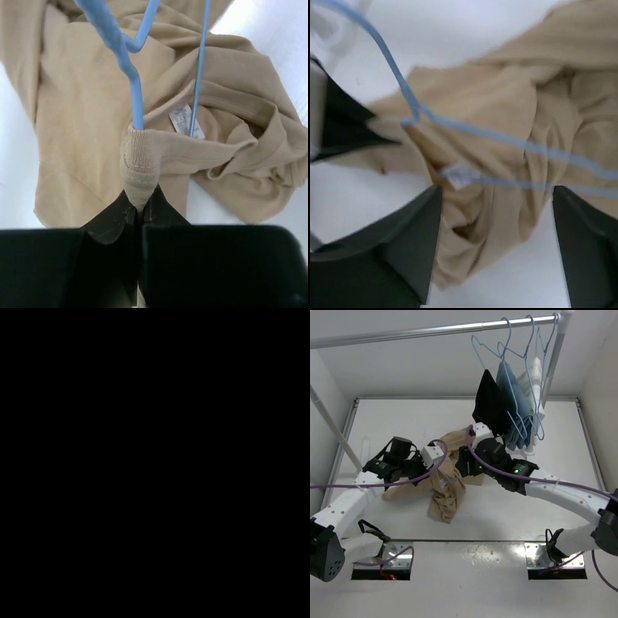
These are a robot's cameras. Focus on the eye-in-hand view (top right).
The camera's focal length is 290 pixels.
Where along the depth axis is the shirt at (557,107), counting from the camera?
It's about 32 cm away.
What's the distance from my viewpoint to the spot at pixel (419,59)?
It's 44 cm away.
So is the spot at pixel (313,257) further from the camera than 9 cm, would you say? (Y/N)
N
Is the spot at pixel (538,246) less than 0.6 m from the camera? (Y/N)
Y
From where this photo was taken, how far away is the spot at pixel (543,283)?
It's roughly 32 cm from the lens.
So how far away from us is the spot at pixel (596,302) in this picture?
8 cm.
